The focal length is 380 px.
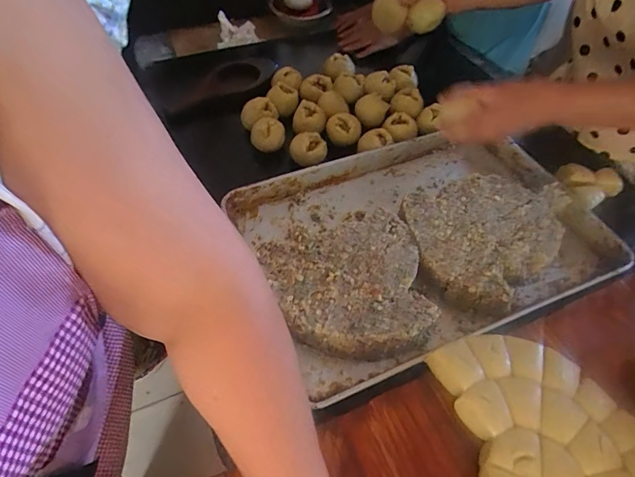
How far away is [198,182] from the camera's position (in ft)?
0.91

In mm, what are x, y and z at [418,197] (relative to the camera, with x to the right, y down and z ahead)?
(181, -74, 688)

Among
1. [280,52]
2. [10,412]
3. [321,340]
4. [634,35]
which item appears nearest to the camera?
[10,412]

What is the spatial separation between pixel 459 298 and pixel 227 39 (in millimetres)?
914

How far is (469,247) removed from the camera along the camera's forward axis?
62.6cm

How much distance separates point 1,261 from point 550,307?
0.66 metres

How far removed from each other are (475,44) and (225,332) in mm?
1103

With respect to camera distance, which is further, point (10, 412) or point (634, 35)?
point (634, 35)

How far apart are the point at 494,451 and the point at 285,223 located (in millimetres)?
459

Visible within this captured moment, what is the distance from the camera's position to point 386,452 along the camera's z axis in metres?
0.46

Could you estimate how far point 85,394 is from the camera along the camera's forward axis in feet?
1.17

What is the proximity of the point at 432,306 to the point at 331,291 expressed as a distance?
14.8cm

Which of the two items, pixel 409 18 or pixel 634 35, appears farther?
pixel 409 18

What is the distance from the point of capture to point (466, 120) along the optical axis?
0.56 meters

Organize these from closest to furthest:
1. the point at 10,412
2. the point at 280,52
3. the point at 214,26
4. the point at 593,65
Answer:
the point at 10,412 < the point at 593,65 < the point at 214,26 < the point at 280,52

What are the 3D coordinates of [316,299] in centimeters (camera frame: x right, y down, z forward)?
(-0.1, 8.9, 55.7)

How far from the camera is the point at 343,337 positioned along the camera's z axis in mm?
527

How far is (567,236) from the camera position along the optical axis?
68.8cm

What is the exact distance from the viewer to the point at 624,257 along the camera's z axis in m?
0.65

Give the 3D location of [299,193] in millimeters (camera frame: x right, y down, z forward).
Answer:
(-35, -86, 739)

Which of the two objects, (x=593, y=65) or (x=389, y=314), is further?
(x=593, y=65)

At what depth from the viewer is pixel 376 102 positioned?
848 mm

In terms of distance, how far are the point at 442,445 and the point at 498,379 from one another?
0.345ft
